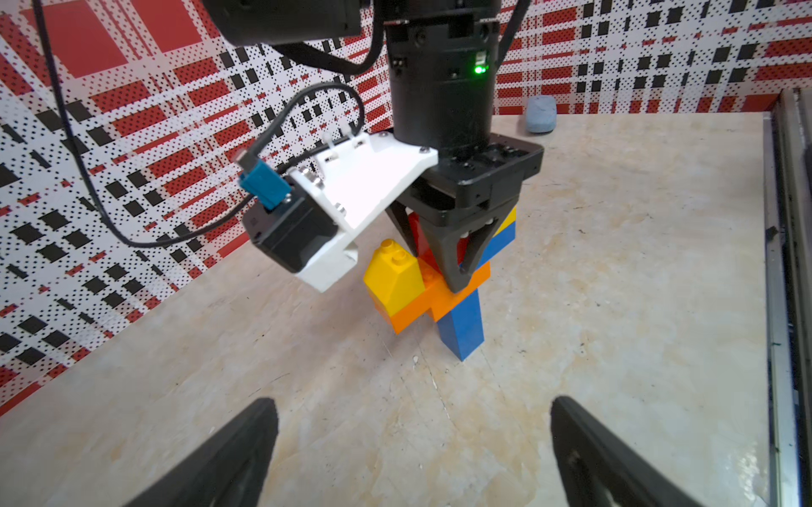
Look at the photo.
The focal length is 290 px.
Hey, how wide's the yellow brick at (393, 279)? Use mm. Format: JSON
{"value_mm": 39}

Estimate depth: the yellow brick at (393, 279). Use mm. Format: JSON
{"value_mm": 180}

